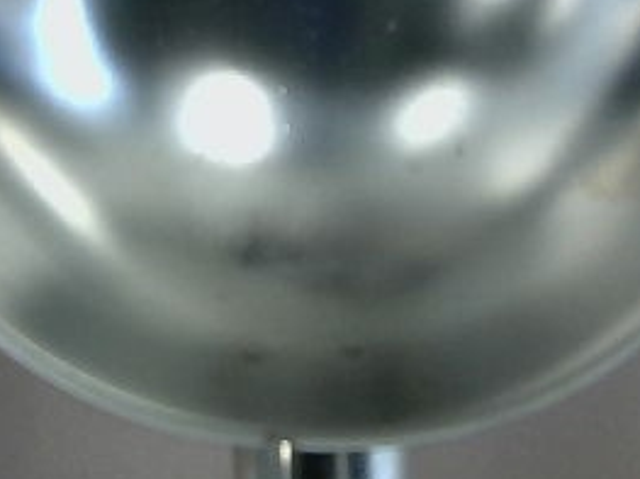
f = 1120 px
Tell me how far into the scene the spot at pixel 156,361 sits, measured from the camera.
13.8 centimetres.
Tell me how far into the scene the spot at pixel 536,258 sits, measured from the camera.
15.6 centimetres.
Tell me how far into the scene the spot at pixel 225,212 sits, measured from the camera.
15.4 centimetres.
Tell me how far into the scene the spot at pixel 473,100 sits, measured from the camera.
15.9 centimetres.
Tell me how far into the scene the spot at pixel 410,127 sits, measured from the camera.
15.9 centimetres.
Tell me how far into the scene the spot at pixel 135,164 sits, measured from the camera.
15.2 centimetres.
